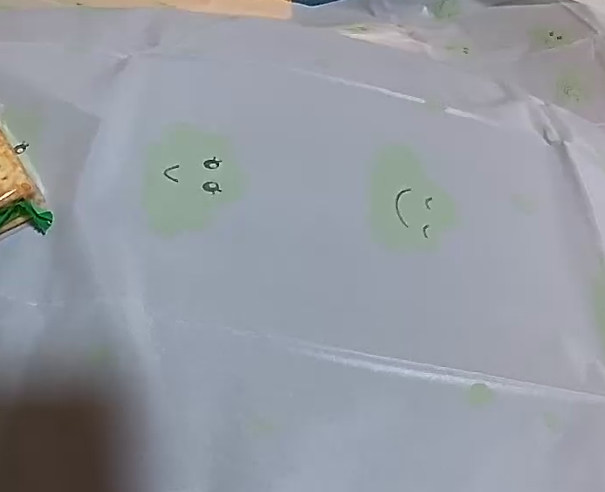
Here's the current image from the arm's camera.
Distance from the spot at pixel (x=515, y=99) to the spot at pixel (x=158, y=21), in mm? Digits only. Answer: 231
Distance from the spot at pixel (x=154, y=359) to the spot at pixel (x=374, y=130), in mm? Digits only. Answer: 170
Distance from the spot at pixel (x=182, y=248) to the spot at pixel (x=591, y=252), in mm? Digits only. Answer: 210
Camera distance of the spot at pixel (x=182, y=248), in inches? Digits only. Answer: 8.1
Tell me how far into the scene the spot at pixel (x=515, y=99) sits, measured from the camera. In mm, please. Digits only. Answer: 338
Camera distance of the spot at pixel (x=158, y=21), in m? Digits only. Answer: 0.316
